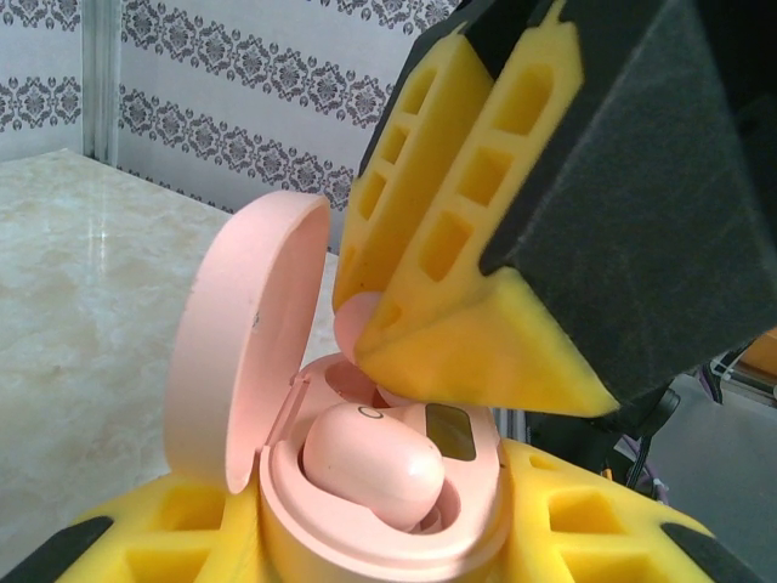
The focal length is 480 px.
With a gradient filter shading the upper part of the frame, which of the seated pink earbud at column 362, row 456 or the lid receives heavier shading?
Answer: the lid
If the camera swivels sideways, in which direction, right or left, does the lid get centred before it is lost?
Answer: left
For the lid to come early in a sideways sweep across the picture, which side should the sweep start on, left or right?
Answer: left
